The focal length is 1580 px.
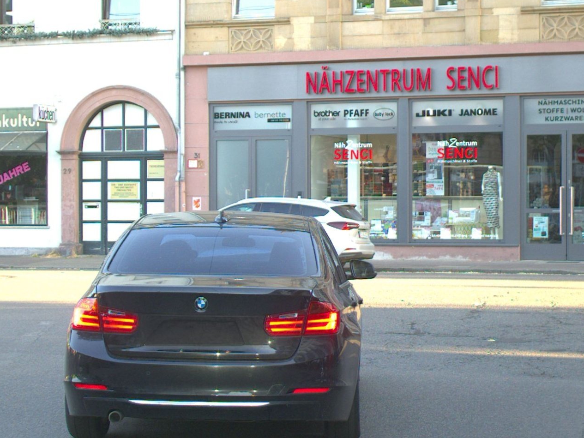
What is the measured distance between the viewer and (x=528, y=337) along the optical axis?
1657 centimetres

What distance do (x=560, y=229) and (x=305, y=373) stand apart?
25.4 m

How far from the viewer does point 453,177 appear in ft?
115

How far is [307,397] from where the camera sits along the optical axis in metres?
8.69

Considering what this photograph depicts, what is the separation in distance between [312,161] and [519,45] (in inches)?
211

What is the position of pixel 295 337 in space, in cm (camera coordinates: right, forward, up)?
(2, 883, -66)

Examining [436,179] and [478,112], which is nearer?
[478,112]

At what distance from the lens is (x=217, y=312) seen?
8748 millimetres

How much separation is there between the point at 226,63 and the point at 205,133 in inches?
66.5

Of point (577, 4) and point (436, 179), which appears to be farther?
point (436, 179)

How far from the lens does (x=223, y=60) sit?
1423 inches

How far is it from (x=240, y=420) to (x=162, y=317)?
2.39ft

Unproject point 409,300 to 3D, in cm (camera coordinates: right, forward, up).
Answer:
(158, 2126, -109)

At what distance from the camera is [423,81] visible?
34517 mm

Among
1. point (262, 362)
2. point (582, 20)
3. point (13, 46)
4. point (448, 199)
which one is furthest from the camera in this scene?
point (13, 46)

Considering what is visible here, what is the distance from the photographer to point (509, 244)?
111ft

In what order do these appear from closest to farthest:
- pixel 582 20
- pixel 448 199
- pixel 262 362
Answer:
pixel 262 362, pixel 582 20, pixel 448 199

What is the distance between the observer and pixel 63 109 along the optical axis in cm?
3750

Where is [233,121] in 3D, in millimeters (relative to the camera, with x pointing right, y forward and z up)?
(-1356, 36583, 2250)

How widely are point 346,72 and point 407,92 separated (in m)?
1.49

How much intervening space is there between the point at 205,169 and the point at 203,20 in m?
3.43

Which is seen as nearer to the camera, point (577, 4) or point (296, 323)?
point (296, 323)

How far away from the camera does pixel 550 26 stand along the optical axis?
33.6 m
